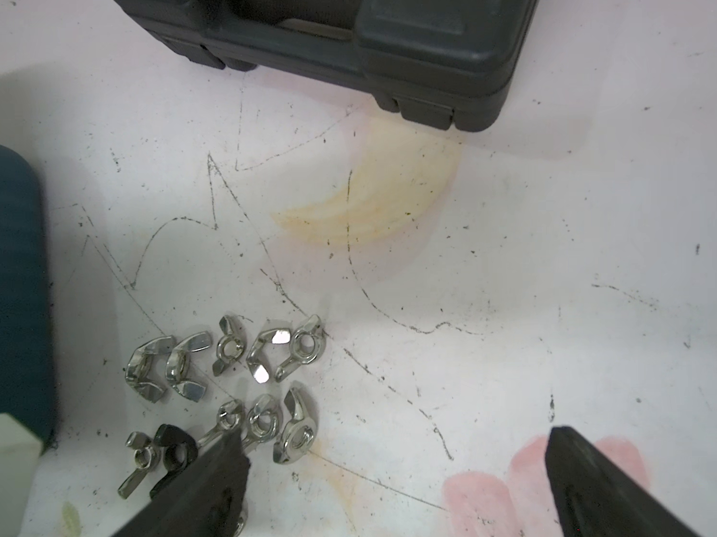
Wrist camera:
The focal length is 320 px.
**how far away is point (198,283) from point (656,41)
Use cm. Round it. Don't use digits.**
thirty centimetres

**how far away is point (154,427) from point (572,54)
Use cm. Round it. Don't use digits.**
thirty-three centimetres

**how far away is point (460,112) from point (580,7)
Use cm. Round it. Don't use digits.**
ten centimetres

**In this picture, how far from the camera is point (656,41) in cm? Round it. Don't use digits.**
sixteen centimetres

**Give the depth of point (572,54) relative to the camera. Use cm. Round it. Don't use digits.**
seventeen centimetres

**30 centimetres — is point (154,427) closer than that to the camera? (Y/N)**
Y

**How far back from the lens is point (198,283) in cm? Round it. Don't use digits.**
twenty-three centimetres

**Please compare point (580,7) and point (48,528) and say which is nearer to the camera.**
point (580,7)

